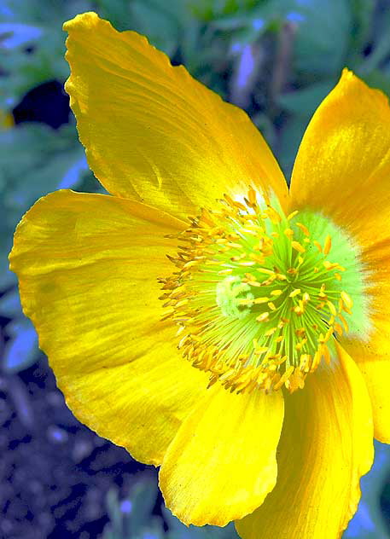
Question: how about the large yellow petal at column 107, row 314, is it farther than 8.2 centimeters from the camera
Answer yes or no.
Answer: yes

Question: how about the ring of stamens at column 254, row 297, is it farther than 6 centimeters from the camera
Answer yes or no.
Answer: yes

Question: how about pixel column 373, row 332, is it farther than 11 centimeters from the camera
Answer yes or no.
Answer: yes

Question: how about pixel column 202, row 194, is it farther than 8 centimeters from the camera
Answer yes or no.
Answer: yes

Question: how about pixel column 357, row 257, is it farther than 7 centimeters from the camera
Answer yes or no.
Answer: yes

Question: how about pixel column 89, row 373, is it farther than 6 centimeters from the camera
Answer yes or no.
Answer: yes

